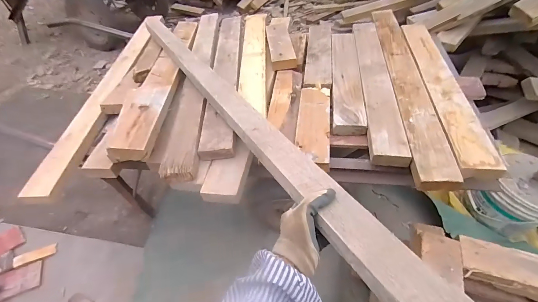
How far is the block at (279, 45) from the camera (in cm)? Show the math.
Edge pixels: (277, 24), (285, 69)
Physical span: about 17.2 cm
Span in pixels = sqrt((285 - 277)^2 + (69 - 24)^2) = 46 px
Focal length: about 270 px
Distance from the camera = focal length * physical span / span in pixels = 270 * 17.2 / 46 = 101.0 cm
